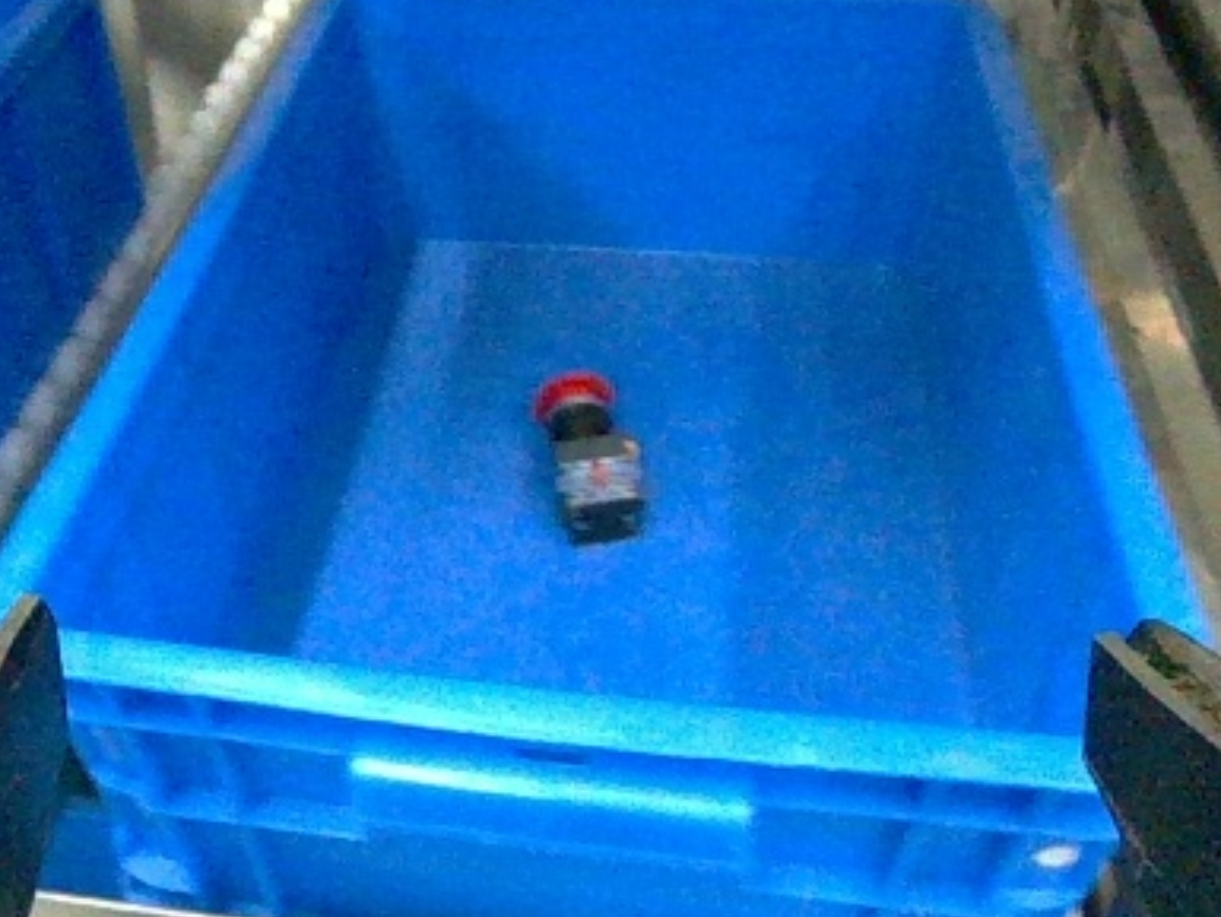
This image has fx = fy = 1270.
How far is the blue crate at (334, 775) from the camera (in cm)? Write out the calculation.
Physical span ≈ 34.1 cm
Opposite edges: (95, 393), (1168, 526)
Span in pixels = √((1168 - 95)² + (526 - 393)²) = 1081 px
Distance = focal length · physical span / span in pixels = 1270 · 34.1 / 1081 = 40.1 cm
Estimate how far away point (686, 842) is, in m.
0.364
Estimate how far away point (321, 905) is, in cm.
43.1
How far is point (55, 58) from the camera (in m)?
0.677
